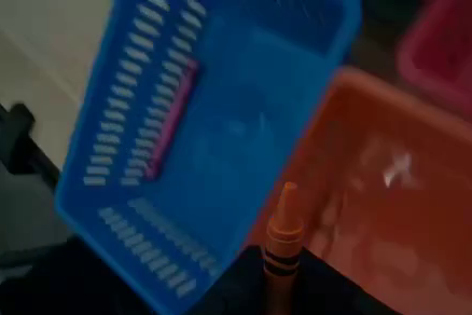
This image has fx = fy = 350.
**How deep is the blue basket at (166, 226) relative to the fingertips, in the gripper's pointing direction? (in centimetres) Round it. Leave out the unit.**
10

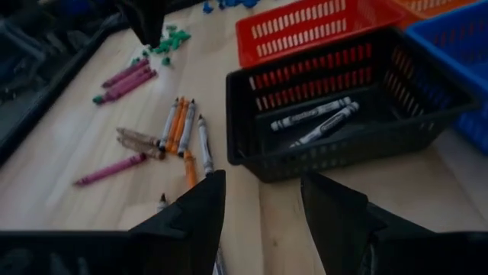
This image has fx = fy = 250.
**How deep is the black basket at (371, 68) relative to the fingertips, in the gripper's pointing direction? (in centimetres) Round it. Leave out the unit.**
15

